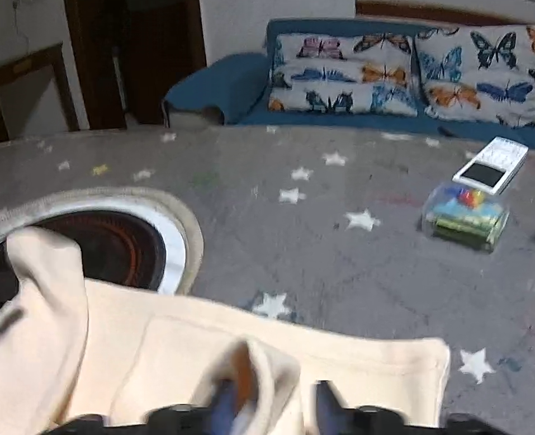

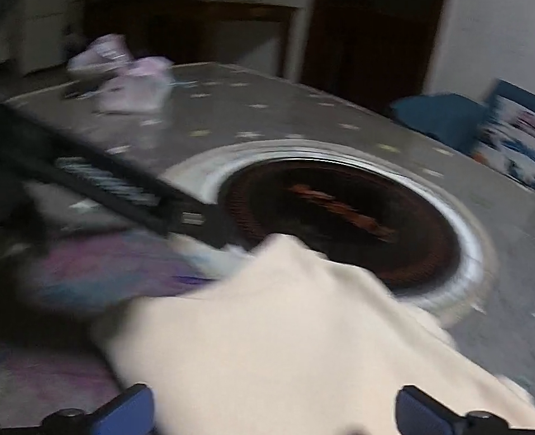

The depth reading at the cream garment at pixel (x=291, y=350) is eight inches.
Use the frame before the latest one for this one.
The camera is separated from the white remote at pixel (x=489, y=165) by fifteen inches.
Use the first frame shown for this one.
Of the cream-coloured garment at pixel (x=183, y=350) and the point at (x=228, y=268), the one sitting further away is the point at (x=228, y=268).
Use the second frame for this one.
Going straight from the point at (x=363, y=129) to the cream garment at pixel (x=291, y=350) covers nineteen inches.
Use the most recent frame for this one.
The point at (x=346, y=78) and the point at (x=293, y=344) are one hundred eleven inches apart.
